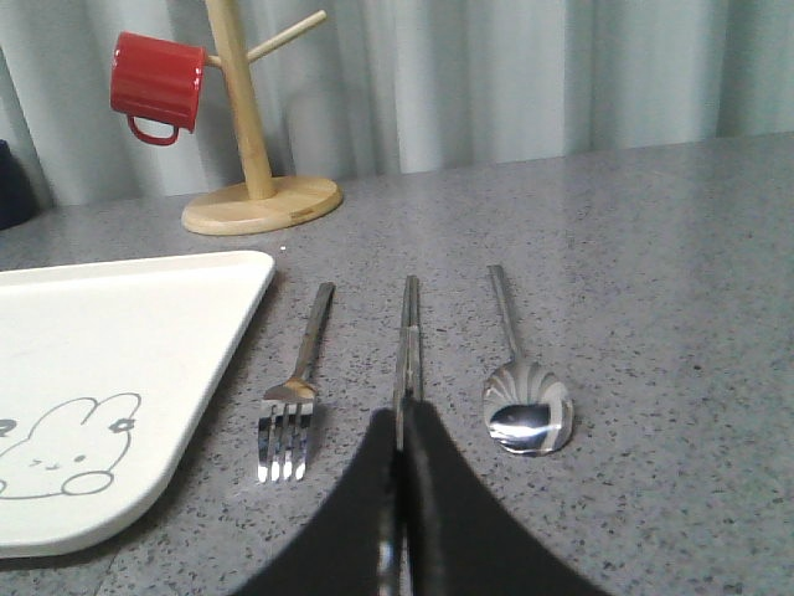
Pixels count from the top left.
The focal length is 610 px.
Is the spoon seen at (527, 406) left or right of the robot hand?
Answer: Right.
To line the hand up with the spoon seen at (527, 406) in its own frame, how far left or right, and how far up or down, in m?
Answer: 0.052 m right, 0.066 m down.
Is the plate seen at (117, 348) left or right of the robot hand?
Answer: Left.
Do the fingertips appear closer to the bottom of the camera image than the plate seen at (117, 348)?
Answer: Yes.
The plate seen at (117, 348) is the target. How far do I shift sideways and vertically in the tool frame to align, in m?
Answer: 0.164 m left, 0.088 m down.
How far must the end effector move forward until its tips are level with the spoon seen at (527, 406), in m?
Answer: Roughly 0.122 m.
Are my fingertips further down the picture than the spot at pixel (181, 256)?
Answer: Yes.
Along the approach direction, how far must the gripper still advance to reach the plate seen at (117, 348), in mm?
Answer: Roughly 220 mm.
